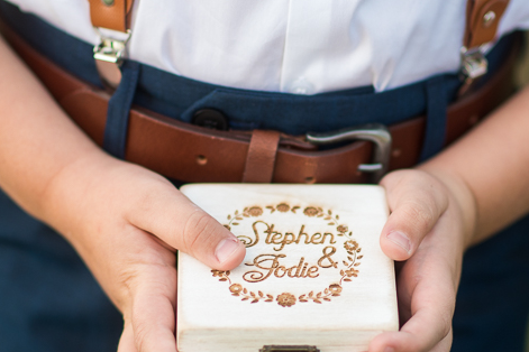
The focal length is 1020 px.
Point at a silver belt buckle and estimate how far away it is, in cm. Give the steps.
Pixel: (362, 136)
Opposite edges: (307, 133), (389, 156)
Size in pixels = sqrt((389 - 307)**2 + (156 - 133)**2) = 85 px
Physical size ~ 4.0 cm
Distance from the camera = focal length * physical size / size in pixels = 1020 * 4.0 / 85 = 48.0 cm
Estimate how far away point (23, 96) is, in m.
0.475
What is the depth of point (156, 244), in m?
0.447
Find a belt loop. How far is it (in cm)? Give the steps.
Pixel: (120, 110)
Opposite edges: (111, 154), (130, 59)
Size in pixels = sqrt((130 - 111)**2 + (154 - 59)**2) = 97 px
Physical size ~ 4.5 cm
Distance from the camera = focal length * physical size / size in pixels = 1020 * 4.5 / 97 = 47.3 cm
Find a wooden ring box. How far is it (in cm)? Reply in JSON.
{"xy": [286, 303], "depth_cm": 42.7}
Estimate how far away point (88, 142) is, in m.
0.479
